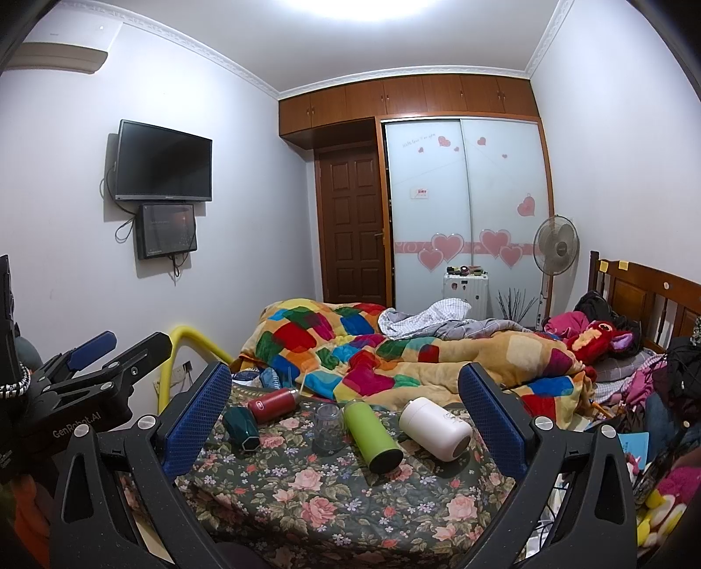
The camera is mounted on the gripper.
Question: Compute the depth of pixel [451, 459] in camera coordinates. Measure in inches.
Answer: 15.2 in

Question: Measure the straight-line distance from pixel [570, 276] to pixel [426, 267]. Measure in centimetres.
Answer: 128.3 cm

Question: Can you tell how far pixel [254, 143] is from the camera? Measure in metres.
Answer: 2.070 m

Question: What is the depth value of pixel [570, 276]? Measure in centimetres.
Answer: 154.7 cm

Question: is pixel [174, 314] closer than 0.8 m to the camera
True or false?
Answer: false

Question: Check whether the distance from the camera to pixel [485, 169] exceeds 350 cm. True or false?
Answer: false

